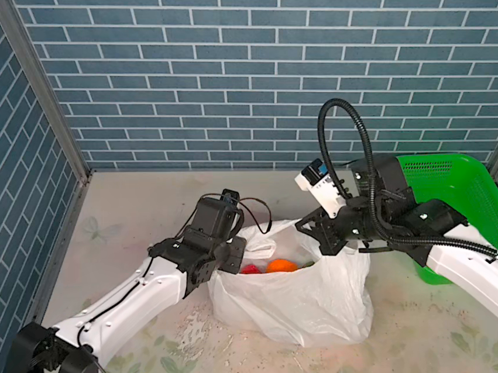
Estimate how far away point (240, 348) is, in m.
0.908
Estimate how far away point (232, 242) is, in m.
0.791
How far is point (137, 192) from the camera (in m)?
1.199
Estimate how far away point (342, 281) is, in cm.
79.8
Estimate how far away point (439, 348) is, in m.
0.910
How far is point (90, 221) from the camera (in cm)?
112.8
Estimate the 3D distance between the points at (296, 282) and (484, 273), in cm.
37.9
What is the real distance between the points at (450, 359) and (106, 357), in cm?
70.8
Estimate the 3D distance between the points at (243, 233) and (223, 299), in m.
0.130
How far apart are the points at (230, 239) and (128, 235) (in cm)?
41.2
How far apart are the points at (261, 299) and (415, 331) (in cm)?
34.9
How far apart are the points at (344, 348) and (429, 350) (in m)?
0.175
